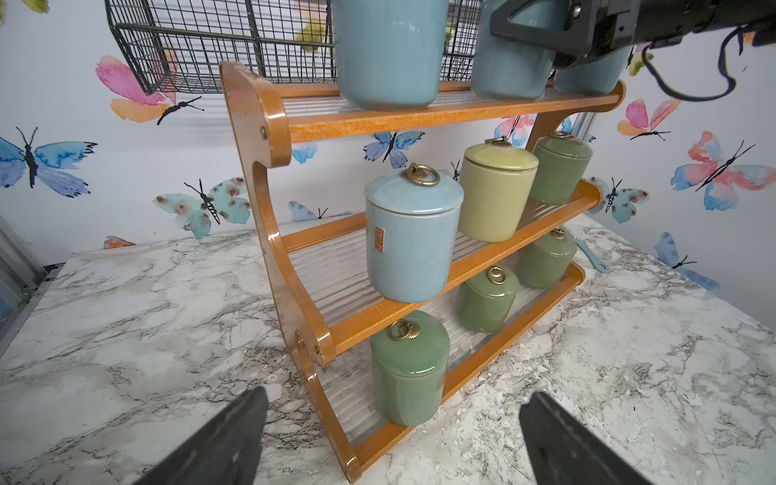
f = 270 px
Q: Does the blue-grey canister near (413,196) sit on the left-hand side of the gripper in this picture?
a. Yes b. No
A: b
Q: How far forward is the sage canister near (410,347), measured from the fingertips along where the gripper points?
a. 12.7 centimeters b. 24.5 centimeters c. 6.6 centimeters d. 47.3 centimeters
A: a
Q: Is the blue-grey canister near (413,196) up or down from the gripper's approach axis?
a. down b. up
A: b
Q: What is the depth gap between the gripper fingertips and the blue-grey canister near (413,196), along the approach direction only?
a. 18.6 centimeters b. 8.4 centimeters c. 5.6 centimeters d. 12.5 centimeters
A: d
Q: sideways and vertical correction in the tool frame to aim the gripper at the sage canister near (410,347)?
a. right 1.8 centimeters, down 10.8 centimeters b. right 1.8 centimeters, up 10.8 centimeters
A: a
